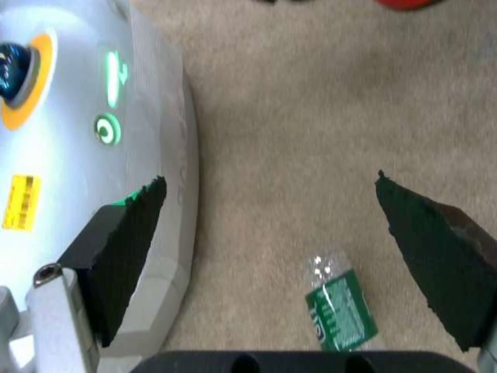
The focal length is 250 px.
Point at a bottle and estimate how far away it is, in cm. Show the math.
Location: (339, 306)
Endpoints: (308, 311), (362, 291)
Size in the image = sqrt((362 - 308)**2 + (311 - 291)**2) = 58 px
Real size ~ 5.9 cm
Depth = focal length * real size / size in the image = 250 * 5.9 / 58 = 25.4 cm
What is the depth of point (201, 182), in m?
0.45
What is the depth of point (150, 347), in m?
0.36
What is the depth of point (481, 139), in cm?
28.3
